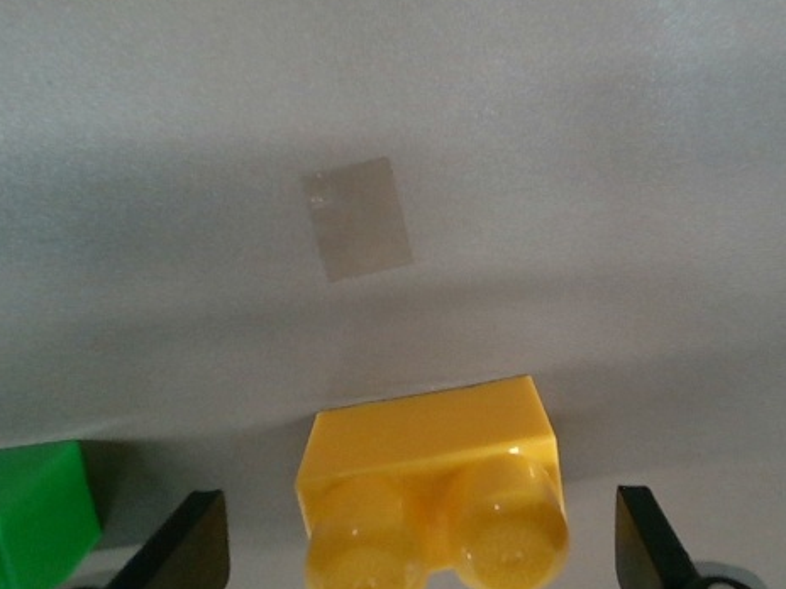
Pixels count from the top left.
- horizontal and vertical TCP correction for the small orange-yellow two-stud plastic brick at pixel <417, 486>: 0.2 centimeters to the left / 0.6 centimeters up
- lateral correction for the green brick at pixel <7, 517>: left
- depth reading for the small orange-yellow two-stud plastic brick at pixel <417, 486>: 16.0 centimeters
